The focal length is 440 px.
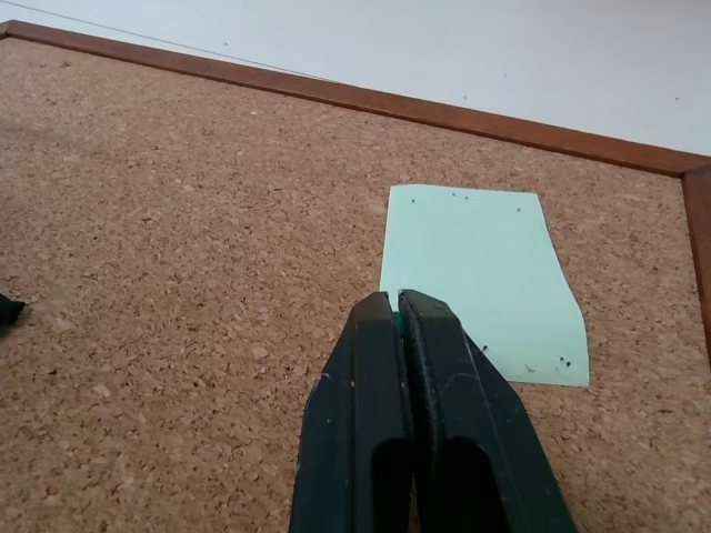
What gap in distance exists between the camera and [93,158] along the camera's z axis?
6.73 inches

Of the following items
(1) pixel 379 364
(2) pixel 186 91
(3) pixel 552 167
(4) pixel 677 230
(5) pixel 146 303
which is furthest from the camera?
(2) pixel 186 91

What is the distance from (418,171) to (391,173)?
0.034ft

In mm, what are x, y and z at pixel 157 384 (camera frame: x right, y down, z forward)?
(-45, 28, 102)

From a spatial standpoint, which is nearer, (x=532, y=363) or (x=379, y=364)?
(x=379, y=364)

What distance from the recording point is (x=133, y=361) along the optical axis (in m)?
0.107

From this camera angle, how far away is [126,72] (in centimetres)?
23.0

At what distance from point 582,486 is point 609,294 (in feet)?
0.191

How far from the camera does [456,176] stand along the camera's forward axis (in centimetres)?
16.3

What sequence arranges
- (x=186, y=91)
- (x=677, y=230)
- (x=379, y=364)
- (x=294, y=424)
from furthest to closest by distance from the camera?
(x=186, y=91)
(x=677, y=230)
(x=294, y=424)
(x=379, y=364)

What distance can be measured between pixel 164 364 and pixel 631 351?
0.118 meters

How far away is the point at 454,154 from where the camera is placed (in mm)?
174

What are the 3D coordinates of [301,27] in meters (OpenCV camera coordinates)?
(-0.034, -0.178, 0.318)

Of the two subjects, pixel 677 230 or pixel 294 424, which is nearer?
pixel 294 424

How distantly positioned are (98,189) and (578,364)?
0.165 metres

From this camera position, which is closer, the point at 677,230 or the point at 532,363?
the point at 532,363

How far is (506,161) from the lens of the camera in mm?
171

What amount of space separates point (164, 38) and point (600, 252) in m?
0.312

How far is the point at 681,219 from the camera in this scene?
0.481ft

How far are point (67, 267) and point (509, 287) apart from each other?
0.131 m

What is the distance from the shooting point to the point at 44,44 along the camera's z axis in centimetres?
25.9

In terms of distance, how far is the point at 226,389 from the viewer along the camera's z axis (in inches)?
4.00

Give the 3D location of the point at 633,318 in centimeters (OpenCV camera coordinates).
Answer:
(7.8, 1.4, 11.7)
